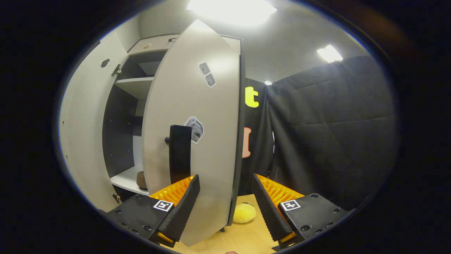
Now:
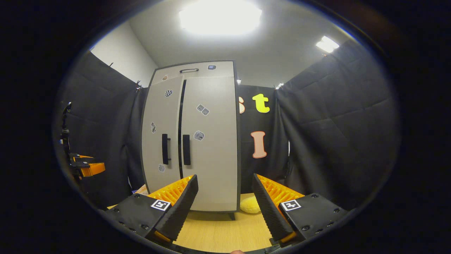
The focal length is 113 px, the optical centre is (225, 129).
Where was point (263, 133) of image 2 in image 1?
[249, 130]
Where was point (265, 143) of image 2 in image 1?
[250, 141]
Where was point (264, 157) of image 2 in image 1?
[247, 157]
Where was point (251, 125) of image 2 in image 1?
hidden
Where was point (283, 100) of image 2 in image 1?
[273, 97]
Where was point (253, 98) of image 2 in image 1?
[242, 90]
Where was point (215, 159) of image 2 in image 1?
[206, 171]
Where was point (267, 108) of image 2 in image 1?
[257, 103]
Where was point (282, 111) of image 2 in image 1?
[270, 108]
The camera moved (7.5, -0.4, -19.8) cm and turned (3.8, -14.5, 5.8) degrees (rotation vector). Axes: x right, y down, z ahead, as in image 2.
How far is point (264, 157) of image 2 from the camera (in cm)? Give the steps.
Match in image 1: (247, 157)
Lens distortion: too large to triangulate
Depth by eye ≈ 113.0 cm
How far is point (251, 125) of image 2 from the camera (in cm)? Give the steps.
Match in image 1: hidden, so can't triangulate
Depth by eye ≈ 117.8 cm
